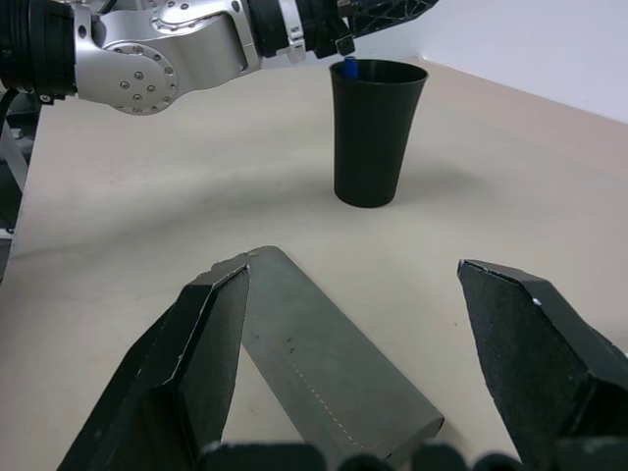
Verify: the cup @ (378, 130) has smaller depth from the camera than point (157, 17). Yes or no?

No.

Give me the depth of the marker @ (349, 67). Measure in meters.

0.322 metres.

is point (116, 100) nearer to camera compared to point (169, 326)
Yes or no?

No.

I'd like to know how much farther point (47, 302) is than point (271, 379) from where the camera is. Measure in meters.

0.061 metres.

What is the direct line distance between point (47, 302) and the cup @ (378, 130), in meters?

0.267 metres.

What's the straight distance from point (238, 183) over to the marker @ (349, 67), in meters?

0.150 metres.

